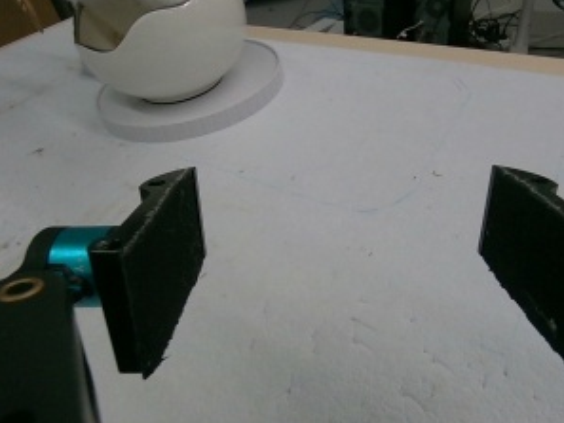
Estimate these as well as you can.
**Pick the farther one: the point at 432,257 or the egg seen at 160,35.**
The egg seen at 160,35.

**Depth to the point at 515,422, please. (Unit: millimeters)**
Roughly 144 millimetres.

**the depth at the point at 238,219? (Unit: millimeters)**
Estimated at 251 millimetres.

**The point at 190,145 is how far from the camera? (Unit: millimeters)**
It's 320 millimetres away.

